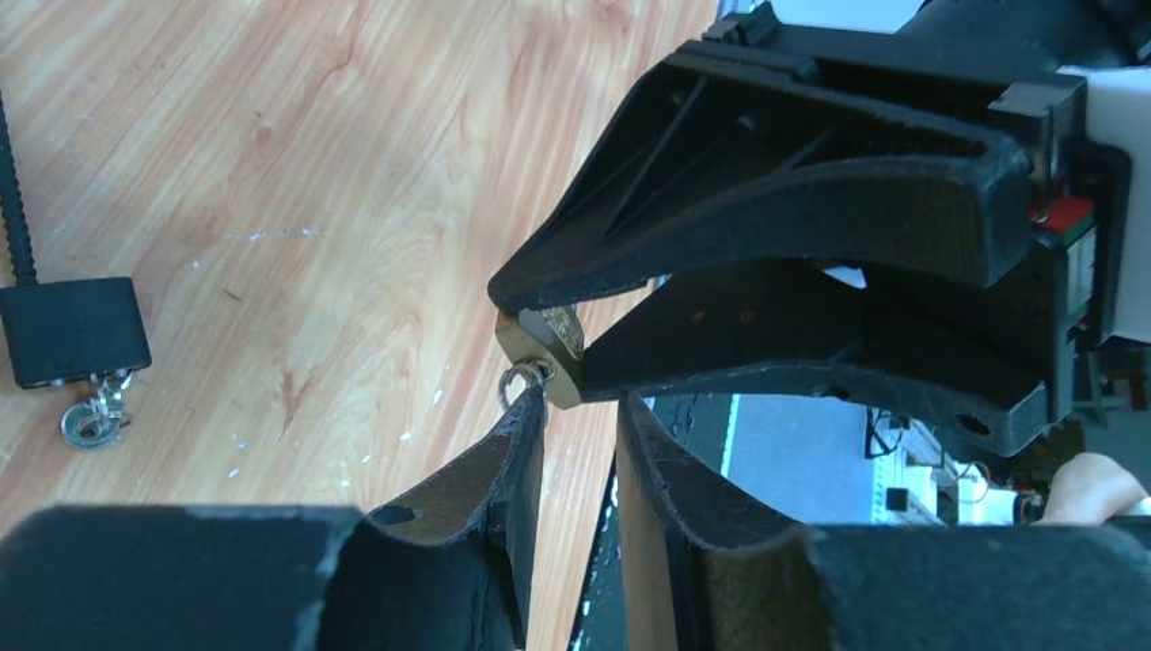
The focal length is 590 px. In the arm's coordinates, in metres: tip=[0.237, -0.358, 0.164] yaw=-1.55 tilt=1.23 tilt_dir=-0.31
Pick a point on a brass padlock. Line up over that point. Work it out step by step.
Brass padlock: at (538, 332)
Going straight down, the gripper lands at: (340, 421)
Error right in the image ≈ -0.003 m
Error up in the image ≈ 0.020 m
Image right, in the arm's axes = (cos(yaw), sin(yaw)) = (cos(-1.55), sin(-1.55)) = (0.021, -1.000)
Image up, in the arm's axes = (-sin(yaw), cos(yaw)) = (1.000, 0.021)
Move = error right · image right + error up · image up = -0.003 · (0.021, -1.000) + 0.020 · (1.000, 0.021) = (0.020, 0.003) m
Goal = tip + move = (0.237, -0.358) + (0.020, 0.003) = (0.257, -0.355) m
Distance to move = √(0.020² + 0.003²) = 0.02022 m
Lined up before the move (within 0.02 m)? 0.02022 ≥ 0.02, so no
